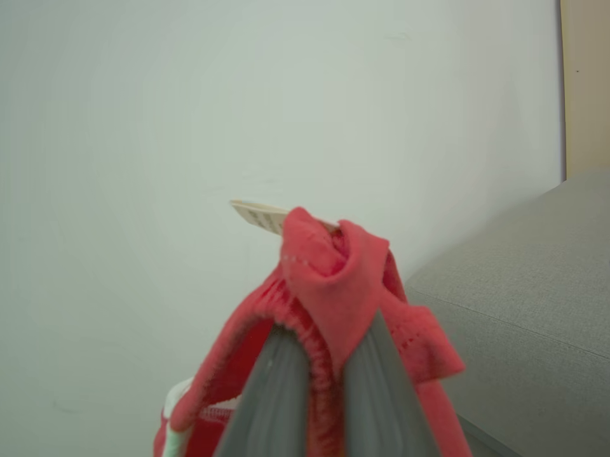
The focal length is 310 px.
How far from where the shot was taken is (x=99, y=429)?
438mm

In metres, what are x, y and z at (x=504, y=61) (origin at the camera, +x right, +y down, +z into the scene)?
(0.607, -0.513, 0.906)

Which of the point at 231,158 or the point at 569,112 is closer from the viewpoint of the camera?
the point at 231,158

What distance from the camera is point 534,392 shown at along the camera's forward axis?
0.390m

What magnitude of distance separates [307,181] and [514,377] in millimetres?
472

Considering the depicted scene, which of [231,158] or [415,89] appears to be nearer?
[231,158]

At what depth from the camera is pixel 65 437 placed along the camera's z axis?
416 mm

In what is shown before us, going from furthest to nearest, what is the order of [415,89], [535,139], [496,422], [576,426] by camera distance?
[535,139]
[415,89]
[496,422]
[576,426]

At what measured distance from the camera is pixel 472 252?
634mm

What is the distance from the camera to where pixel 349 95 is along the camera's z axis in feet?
2.129

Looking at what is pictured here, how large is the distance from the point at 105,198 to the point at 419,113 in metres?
0.695

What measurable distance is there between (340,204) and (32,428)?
1.963 ft

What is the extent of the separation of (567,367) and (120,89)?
0.703m

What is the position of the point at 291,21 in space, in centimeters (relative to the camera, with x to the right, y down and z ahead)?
(-2.3, -37.3, 56.7)

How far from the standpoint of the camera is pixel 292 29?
1.869ft

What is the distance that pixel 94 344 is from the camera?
1.421 ft

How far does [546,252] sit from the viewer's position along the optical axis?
0.530 m

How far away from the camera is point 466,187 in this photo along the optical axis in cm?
89.7

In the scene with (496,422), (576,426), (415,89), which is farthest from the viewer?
(415,89)

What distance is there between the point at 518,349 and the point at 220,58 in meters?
0.636

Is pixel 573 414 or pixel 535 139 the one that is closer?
pixel 573 414

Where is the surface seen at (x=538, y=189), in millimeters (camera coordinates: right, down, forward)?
(893, -151, 1115)

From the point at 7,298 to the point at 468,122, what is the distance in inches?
41.61
